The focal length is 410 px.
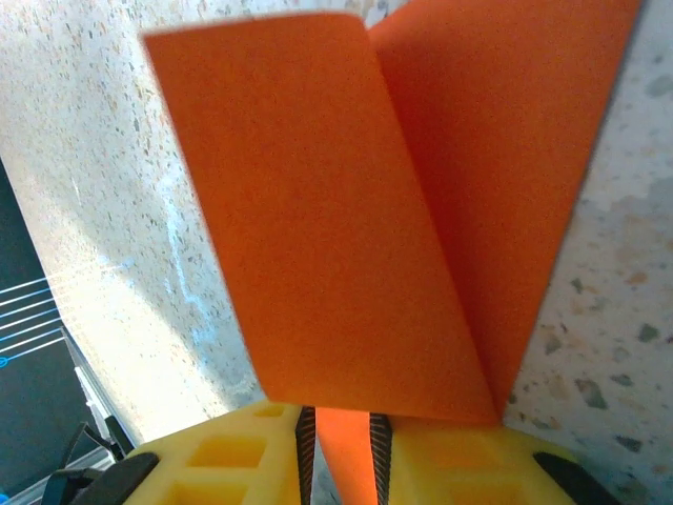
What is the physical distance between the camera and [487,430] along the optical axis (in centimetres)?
6.9

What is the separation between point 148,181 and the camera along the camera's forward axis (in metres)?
0.156

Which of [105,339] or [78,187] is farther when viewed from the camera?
[105,339]

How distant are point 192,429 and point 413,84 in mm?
66

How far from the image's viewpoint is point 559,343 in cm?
5.9

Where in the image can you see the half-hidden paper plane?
(296,210)

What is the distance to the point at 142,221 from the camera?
177 millimetres

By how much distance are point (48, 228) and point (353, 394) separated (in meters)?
0.429

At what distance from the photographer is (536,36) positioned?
48mm

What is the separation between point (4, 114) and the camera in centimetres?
35.5

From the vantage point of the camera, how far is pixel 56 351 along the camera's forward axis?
0.665 meters

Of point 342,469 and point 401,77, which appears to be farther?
point 342,469

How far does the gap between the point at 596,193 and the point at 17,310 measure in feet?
2.485

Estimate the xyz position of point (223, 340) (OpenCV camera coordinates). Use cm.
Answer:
(-4.3, 3.1, 15.4)

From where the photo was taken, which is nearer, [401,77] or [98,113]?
[401,77]

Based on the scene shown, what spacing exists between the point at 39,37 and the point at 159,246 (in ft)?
0.418

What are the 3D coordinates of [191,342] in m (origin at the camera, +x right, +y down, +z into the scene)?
(-0.065, 0.038, 0.183)

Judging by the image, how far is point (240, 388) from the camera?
0.158m
